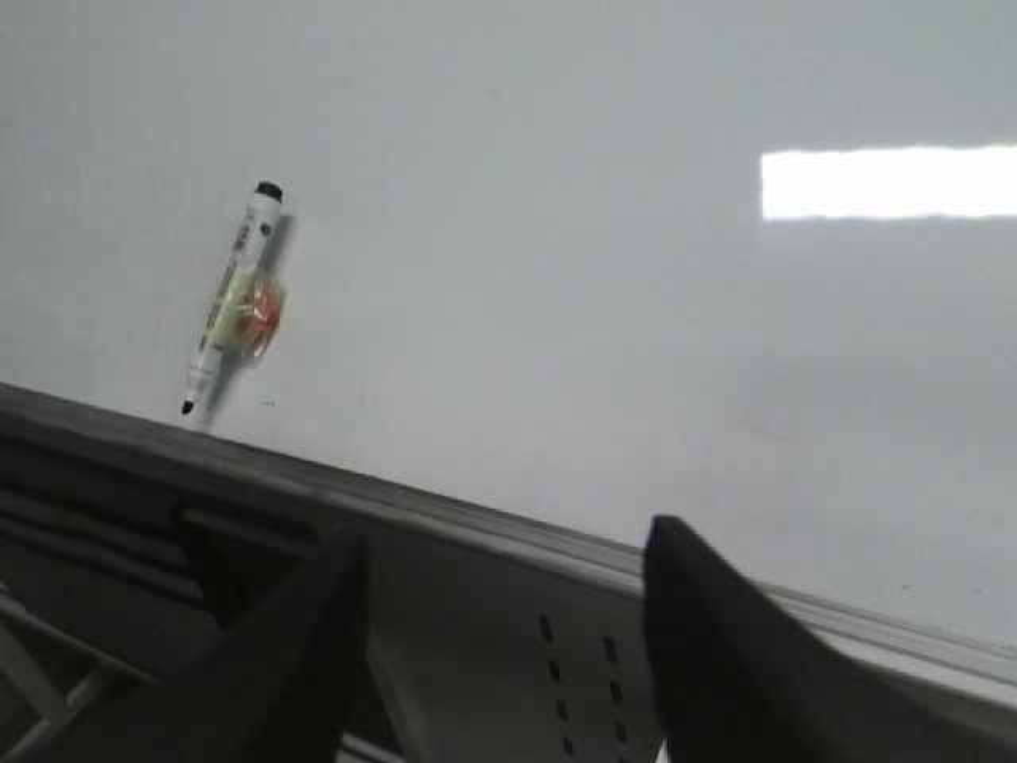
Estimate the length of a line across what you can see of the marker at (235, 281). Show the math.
Real size ≈ 13.0 cm
Endpoints: (185, 414), (273, 184)
Apparent size = √((273 - 185)² + (414 - 184)²) = 246 px
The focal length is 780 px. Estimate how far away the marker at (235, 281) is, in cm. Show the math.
Depth = focal length × real size / apparent size = 780 × 13.0 / 246 = 41.2 cm
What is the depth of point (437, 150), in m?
0.403
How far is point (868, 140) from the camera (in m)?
0.314
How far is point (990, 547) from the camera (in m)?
0.269
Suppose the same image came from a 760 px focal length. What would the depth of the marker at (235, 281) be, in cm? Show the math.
Depth = focal length × real size / apparent size = 760 × 13.0 / 246 = 40.2 cm
